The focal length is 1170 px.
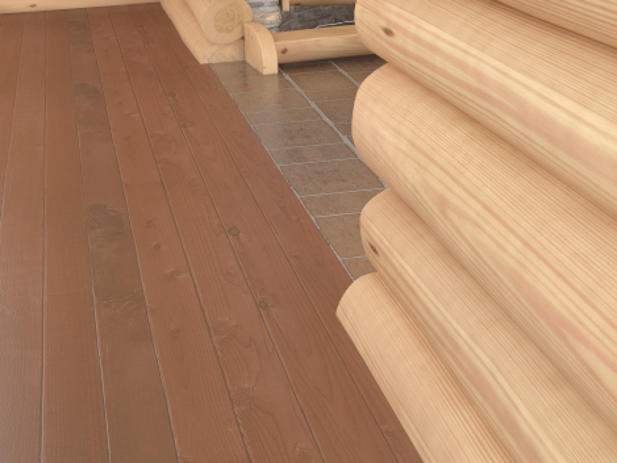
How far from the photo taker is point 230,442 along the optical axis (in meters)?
3.24

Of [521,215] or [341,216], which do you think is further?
[341,216]

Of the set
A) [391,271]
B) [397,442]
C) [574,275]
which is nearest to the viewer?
[574,275]

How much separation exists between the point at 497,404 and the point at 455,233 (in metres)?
0.42

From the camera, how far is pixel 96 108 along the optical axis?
7.09 meters

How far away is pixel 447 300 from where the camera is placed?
3.13 m

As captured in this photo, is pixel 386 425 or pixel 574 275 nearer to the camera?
pixel 574 275

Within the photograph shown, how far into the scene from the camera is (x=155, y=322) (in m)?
4.03

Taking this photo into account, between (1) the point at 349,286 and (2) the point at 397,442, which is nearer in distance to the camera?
(2) the point at 397,442

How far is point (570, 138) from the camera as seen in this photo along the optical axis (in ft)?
7.26

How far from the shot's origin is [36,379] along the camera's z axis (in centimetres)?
365

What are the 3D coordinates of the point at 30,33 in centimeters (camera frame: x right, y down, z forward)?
(-231, -164, 969)

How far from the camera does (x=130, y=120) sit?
677cm

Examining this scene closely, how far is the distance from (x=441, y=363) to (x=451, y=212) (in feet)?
2.08

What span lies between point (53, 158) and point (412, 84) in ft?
10.0

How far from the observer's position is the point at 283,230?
4.89 m

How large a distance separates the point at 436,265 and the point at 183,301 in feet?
4.04

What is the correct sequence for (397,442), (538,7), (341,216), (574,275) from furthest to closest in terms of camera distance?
1. (341,216)
2. (397,442)
3. (538,7)
4. (574,275)

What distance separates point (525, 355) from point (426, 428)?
52 cm

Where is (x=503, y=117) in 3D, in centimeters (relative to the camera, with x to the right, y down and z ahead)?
(42, -25, 257)

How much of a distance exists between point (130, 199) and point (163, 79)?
257 cm

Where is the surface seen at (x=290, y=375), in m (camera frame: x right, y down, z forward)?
(-0.06, 0.45, 3.62)

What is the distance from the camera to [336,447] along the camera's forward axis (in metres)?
3.20
